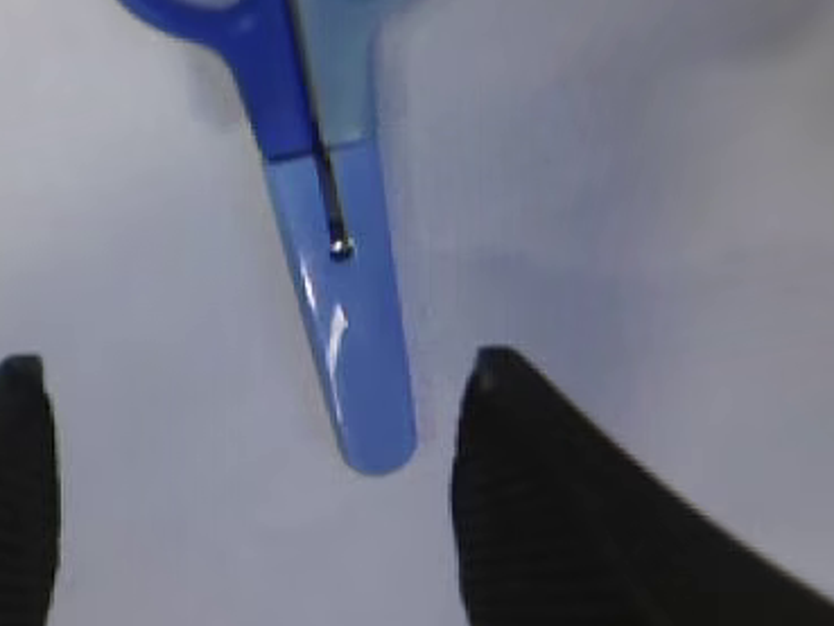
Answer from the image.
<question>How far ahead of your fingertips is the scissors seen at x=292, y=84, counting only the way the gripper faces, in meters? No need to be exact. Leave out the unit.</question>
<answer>0.06</answer>
